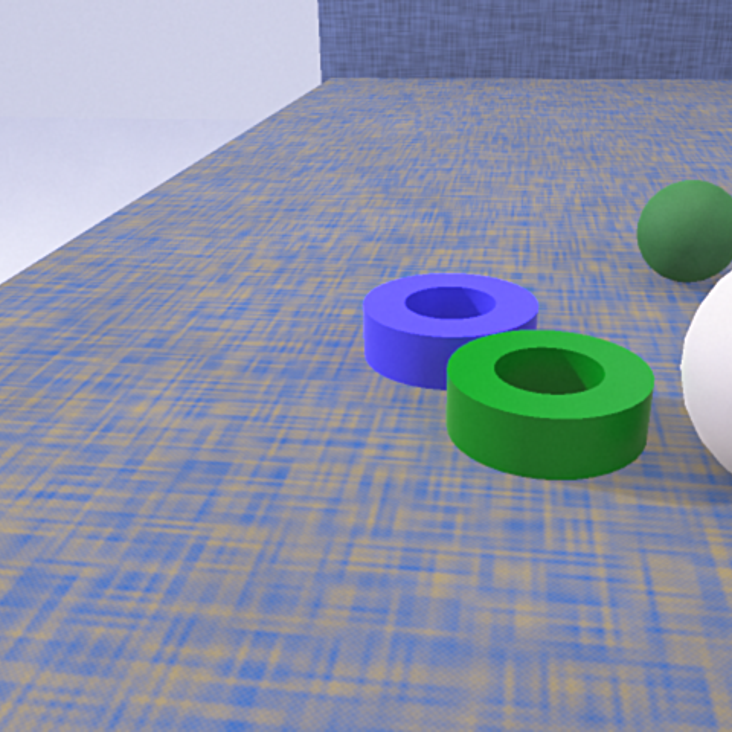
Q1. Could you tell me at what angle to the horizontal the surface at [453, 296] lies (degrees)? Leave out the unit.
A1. 90

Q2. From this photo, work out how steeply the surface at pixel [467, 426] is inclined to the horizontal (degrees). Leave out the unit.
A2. 90

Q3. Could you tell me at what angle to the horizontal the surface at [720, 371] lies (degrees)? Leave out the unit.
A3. 77

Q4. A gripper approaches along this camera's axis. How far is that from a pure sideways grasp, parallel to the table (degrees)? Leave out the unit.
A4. 25

